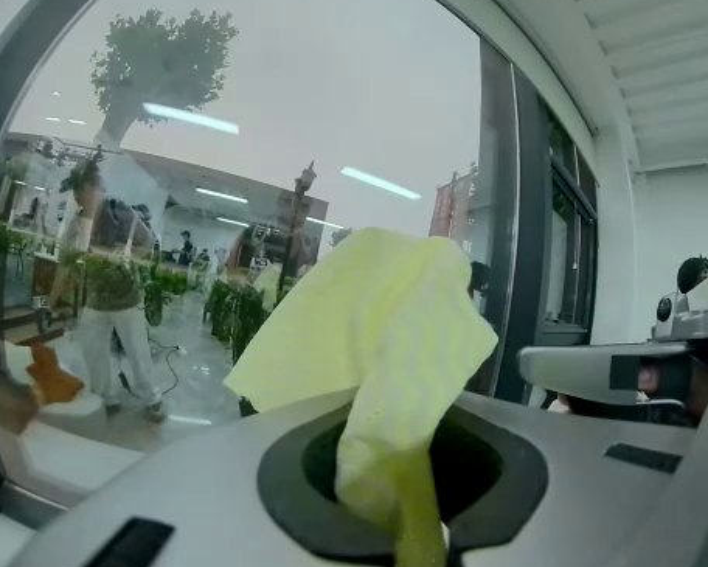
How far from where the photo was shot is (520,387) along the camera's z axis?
2.152ft

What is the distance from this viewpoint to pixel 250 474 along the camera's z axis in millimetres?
74

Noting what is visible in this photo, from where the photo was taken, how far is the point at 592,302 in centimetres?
105.8

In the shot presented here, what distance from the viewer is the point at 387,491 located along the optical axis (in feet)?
0.28
